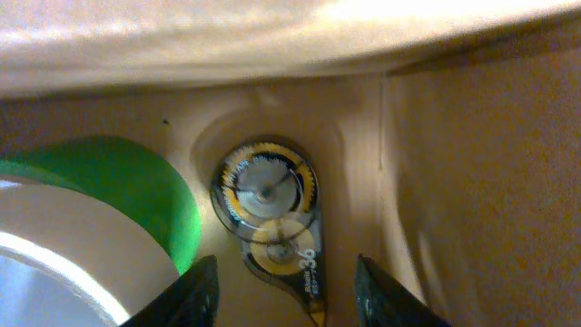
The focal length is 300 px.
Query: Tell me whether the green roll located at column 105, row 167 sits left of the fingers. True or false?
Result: true
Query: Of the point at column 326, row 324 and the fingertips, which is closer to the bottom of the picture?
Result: the point at column 326, row 324
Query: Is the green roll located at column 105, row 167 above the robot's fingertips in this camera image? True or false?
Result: true
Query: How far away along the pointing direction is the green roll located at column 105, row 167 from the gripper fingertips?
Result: ~2.6 centimetres
